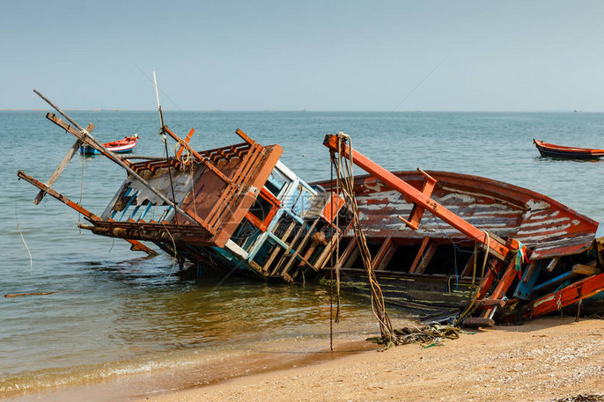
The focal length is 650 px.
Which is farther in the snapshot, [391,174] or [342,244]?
[342,244]

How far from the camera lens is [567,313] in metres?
11.4

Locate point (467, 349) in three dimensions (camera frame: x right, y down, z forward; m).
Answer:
(2.43, 2.19, 9.64)

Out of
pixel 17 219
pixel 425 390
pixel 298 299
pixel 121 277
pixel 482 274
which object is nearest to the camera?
pixel 425 390

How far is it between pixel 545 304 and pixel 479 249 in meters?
2.28

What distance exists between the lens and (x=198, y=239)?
43.5ft

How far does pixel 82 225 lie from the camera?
603 inches

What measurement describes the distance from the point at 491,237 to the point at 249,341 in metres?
4.60

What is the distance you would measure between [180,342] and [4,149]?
6437 cm

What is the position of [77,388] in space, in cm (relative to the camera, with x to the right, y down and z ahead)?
(-331, 277, 951)

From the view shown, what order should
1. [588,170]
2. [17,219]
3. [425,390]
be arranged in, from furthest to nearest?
1. [588,170]
2. [17,219]
3. [425,390]

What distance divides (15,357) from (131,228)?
13.6 feet

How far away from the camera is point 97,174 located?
45.8 m

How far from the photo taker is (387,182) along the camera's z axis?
1099 centimetres

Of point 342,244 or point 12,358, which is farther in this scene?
point 342,244

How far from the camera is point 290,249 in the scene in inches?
570

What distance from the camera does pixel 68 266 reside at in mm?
18081

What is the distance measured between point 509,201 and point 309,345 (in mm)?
5913

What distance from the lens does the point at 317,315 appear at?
13.1 meters

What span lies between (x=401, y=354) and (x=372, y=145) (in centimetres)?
6675

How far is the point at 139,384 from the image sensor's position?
952 centimetres

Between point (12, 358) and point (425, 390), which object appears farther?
point (12, 358)

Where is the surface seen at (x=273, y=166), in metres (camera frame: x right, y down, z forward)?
(-0.60, -0.71, 13.61)
